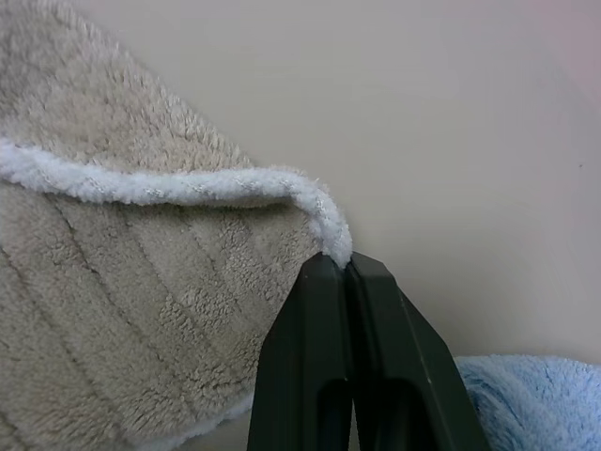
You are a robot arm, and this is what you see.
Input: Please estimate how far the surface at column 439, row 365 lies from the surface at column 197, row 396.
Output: 58 millimeters
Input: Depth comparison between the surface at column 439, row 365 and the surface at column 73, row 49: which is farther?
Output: the surface at column 73, row 49
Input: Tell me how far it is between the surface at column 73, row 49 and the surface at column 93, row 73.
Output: 7 millimeters
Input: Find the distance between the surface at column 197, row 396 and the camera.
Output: 89 millimeters
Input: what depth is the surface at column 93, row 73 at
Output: 91 millimeters
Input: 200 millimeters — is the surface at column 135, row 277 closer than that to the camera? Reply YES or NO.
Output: YES
